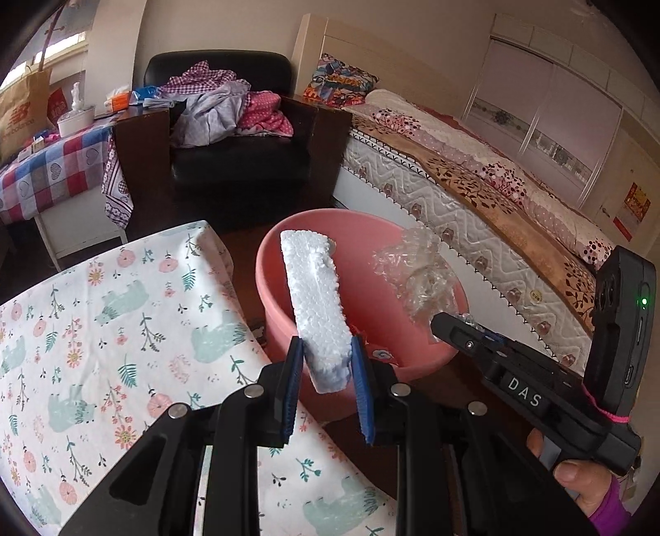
### How wide is the long white foam block from the gripper's point of view, in centimeters?
2.5

### Out of the long white foam block and the floral cloth at (140,328), which one is the farther away?
floral cloth

### Estimate the camera's range to the pink bin. (in centimeters)
39.6

